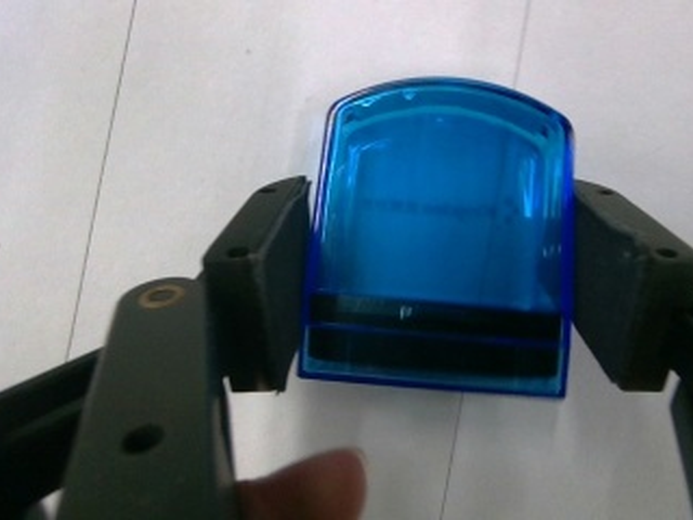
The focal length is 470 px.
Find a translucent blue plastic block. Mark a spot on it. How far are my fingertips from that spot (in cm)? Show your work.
Where the fingertips would meet: at (421, 239), depth ≈ 10.8 cm
Translucent blue plastic block: at (440, 282), depth ≈ 8.5 cm
Forward = object depth - fingertip depth = 8.5 - 10.8 = -2.3 cm
Right of the fingertips ≈ 0.2 cm
Down from the fingertips ≈ 0.9 cm
Straight-line distance = sqrt(forward^2 + right^2 + down^2) = sqrt((-2.3)^2 + 0.2^2 + 0.9^2) = 2.5 cm
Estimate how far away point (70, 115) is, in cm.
11.2
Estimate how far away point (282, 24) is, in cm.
11.1
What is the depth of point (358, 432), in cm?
10.8
